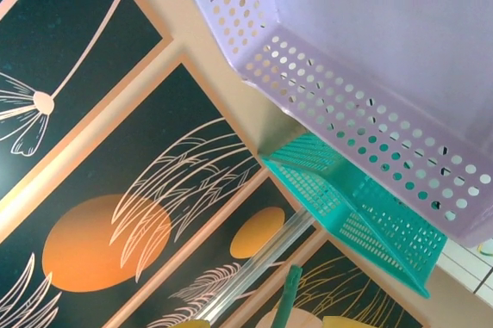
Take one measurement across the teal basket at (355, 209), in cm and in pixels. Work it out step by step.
Physical span: about 32.9 cm
Opposite edges: (279, 149), (432, 268)
Apparent span = sqrt((432 - 279)^2 + (268 - 149)^2) = 194 px
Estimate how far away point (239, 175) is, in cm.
71.3
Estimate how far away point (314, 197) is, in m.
0.766
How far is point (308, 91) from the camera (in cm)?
38.2
